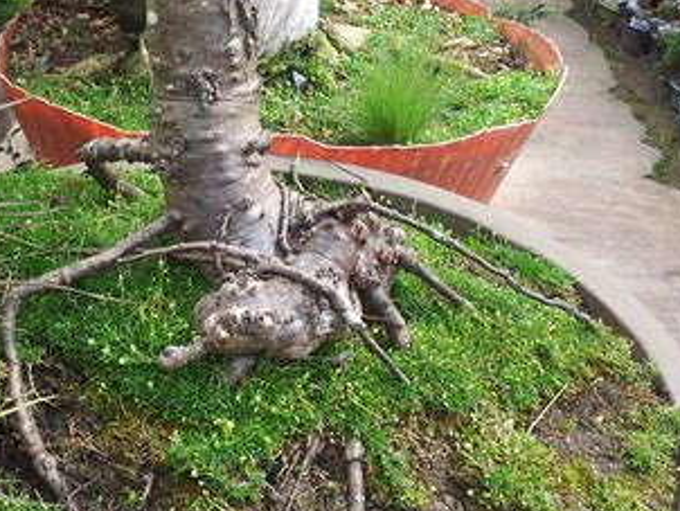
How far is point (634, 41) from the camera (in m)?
5.56
